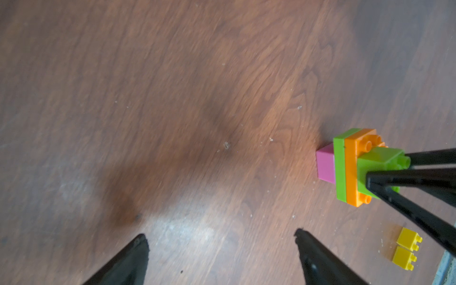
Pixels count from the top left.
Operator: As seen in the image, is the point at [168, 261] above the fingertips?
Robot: no
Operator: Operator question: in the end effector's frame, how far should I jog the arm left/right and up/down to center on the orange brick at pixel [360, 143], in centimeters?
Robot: right: 11.9; up: 2.8
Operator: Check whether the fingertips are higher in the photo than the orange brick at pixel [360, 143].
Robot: no
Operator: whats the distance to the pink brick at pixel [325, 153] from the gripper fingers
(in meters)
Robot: 0.133
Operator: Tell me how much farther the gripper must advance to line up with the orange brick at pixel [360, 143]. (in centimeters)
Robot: 6.4
